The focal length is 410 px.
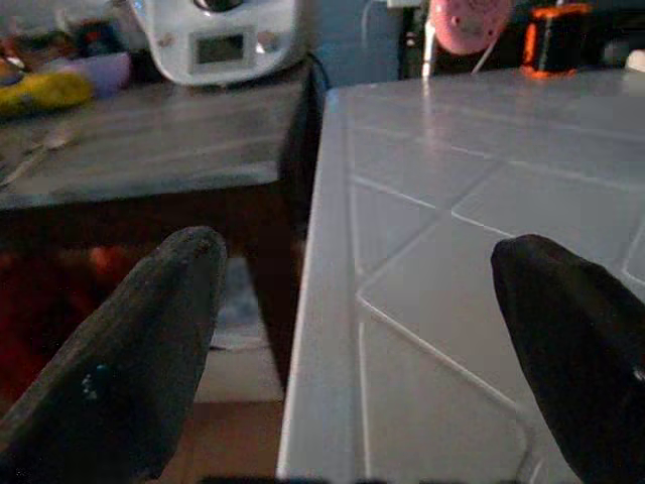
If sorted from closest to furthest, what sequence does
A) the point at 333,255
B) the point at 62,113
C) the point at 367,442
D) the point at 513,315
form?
the point at 513,315
the point at 367,442
the point at 333,255
the point at 62,113

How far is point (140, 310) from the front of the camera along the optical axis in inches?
2.62

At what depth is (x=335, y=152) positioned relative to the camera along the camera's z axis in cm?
43.0

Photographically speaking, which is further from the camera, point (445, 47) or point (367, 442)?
point (445, 47)

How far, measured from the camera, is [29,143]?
60.0cm

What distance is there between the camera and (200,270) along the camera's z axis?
0.280 ft

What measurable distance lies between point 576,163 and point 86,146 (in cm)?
58.5

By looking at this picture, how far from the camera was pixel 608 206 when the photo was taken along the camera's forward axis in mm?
279

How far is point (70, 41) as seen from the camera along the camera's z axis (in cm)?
94.2

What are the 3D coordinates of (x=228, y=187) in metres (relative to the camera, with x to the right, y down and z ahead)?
(-0.095, -0.048, 0.413)

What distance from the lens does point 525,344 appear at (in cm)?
8.6

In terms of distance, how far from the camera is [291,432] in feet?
0.53

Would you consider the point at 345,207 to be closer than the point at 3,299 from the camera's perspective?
Yes

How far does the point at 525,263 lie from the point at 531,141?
0.36m

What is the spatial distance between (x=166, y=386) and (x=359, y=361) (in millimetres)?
129

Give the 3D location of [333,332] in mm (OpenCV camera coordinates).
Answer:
(5, 49, 205)

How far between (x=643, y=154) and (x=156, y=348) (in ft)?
1.36

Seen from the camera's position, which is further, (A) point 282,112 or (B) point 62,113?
(B) point 62,113

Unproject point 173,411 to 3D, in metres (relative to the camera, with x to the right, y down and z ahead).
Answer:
(-0.027, 0.032, 0.073)

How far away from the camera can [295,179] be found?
18.03 inches

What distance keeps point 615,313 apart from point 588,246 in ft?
0.69

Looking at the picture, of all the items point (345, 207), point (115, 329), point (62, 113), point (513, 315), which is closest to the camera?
point (115, 329)

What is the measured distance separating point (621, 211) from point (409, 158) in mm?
177
